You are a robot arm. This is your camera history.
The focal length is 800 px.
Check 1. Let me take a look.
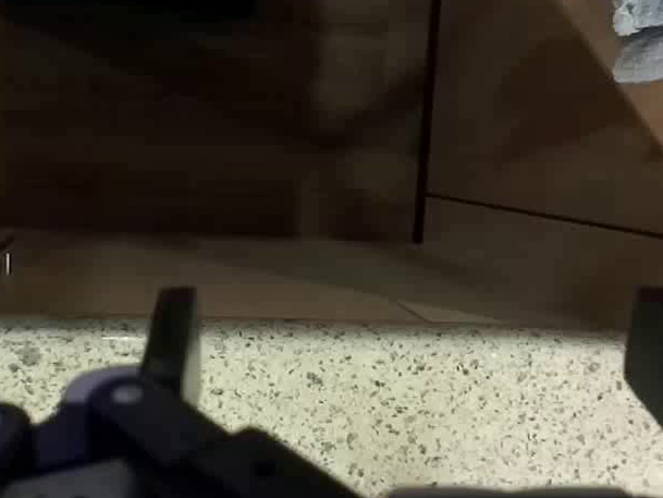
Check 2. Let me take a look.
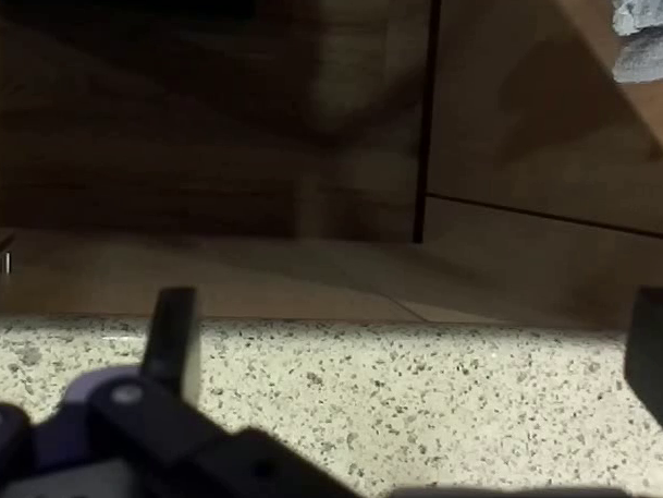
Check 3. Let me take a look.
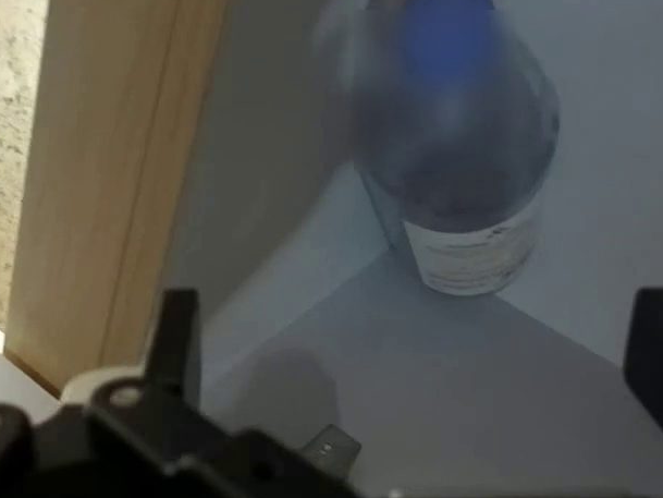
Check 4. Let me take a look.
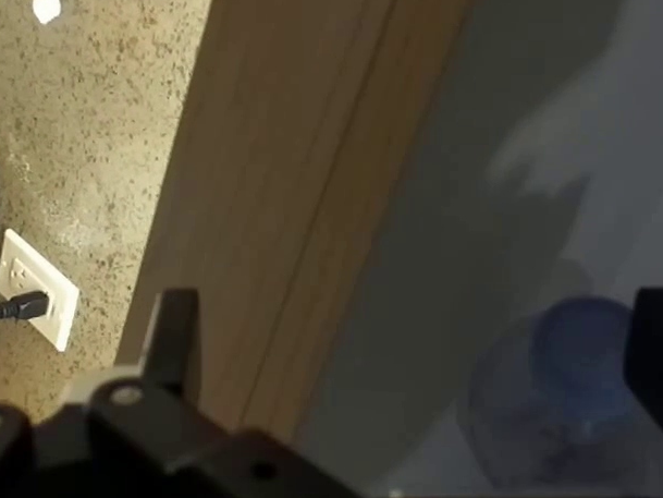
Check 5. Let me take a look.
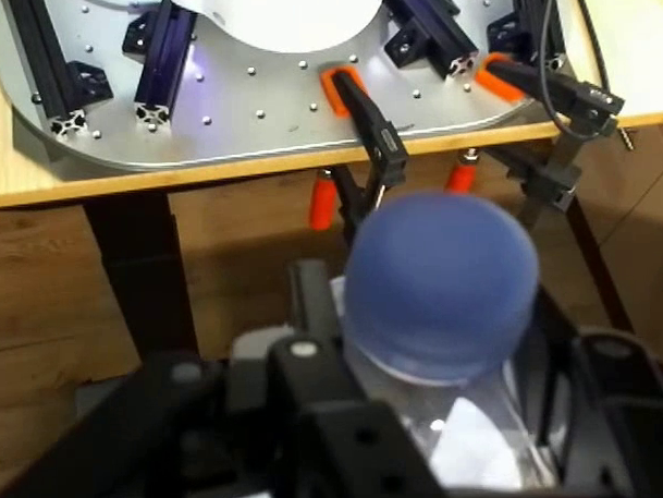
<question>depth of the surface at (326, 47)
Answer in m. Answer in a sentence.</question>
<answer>It's 0.58 metres away.</answer>
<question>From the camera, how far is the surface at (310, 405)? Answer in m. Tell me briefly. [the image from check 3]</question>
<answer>Somewhere near 0.37 metres.</answer>
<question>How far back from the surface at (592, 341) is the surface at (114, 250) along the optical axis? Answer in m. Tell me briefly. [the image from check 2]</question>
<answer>Looks like 0.38 metres.</answer>
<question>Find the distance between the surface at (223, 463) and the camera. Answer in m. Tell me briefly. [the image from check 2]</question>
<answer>0.09 metres from the camera.</answer>
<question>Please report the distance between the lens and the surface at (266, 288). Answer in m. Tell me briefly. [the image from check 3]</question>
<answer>Around 0.36 metres.</answer>
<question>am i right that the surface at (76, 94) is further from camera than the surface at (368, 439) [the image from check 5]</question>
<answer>yep</answer>
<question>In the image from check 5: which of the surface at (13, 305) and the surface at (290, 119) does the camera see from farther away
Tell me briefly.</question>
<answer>the surface at (13, 305)</answer>
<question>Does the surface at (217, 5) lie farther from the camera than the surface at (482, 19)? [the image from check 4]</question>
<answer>yep</answer>
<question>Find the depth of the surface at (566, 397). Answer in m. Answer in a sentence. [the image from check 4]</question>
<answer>It's roughly 0.22 metres from the lens.</answer>
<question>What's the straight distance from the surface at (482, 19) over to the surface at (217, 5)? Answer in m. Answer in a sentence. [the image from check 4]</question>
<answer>The distance is about 0.07 metres.</answer>
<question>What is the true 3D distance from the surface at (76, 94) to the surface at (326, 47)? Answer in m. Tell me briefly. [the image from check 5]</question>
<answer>Looks like 0.18 metres.</answer>
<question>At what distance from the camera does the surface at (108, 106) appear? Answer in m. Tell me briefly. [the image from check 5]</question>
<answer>Depth: 0.58 metres.</answer>
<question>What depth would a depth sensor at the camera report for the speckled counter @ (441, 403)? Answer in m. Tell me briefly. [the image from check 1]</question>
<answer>Around 0.52 metres.</answer>
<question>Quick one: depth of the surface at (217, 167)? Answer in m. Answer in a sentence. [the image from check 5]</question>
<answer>The depth is 0.57 metres.</answer>
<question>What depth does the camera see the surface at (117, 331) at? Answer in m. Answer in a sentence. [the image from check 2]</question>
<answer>It's 0.47 metres away.</answer>
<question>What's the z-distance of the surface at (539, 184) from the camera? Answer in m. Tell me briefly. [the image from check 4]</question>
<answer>Approximately 0.26 metres.</answer>
